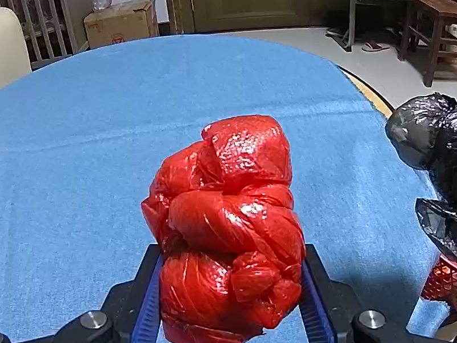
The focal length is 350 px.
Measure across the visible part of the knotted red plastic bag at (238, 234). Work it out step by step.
Physical size ≈ 4.3 cm
Edge pixels: (162, 249), (299, 224)
Apparent size = √((299 − 162)² + (249 − 224)²) = 139 px
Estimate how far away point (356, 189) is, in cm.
35.7
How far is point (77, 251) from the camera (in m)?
0.319
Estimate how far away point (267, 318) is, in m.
0.092
